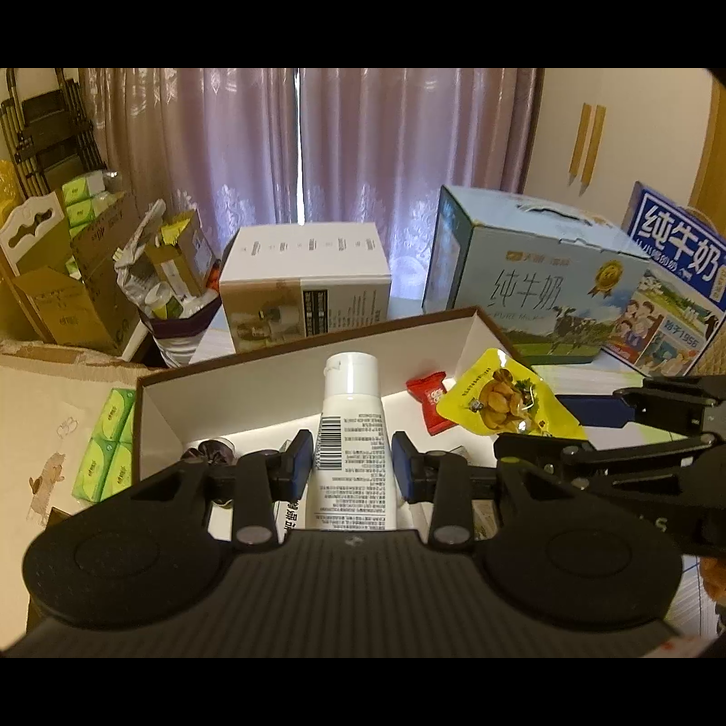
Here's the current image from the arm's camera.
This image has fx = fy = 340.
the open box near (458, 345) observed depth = 37.6 cm
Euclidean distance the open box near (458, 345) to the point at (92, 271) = 93.1 cm
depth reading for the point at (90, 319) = 75.1 cm
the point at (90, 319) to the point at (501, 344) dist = 101.3 cm
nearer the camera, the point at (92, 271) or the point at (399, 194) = The point at (92, 271)
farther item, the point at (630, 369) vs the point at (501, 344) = The point at (630, 369)
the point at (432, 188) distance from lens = 115.4 cm
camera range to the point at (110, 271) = 79.0 cm
